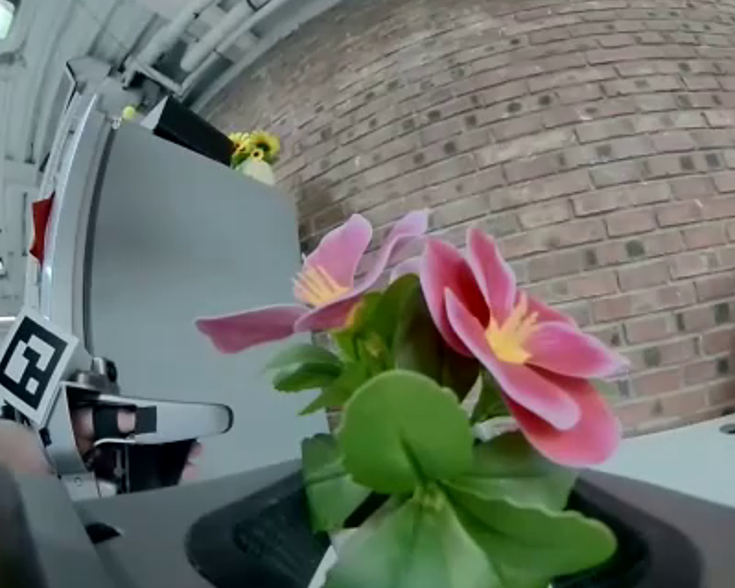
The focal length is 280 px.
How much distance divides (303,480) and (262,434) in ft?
1.794

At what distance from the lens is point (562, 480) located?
2.28 inches

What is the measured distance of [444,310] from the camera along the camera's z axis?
3.37 inches

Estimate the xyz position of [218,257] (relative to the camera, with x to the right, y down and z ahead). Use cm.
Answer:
(-30.6, -7.8, 56.9)

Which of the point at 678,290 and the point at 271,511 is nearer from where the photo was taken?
the point at 271,511

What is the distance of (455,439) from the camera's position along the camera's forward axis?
2.70 inches

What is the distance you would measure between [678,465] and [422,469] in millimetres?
552

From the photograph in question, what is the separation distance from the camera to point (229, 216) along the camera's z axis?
2.009ft

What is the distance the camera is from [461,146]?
638mm

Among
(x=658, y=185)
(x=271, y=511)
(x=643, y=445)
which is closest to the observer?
(x=271, y=511)

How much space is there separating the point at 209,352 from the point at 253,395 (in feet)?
0.410

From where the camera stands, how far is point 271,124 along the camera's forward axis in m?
1.062

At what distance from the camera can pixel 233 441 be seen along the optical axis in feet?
1.575

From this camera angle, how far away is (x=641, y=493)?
0.040m

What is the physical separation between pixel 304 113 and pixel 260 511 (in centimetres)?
116.5

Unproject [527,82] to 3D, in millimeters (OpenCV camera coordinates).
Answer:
(371, -569, 555)

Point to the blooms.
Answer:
(487, 329)

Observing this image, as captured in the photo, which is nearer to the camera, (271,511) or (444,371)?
(271,511)
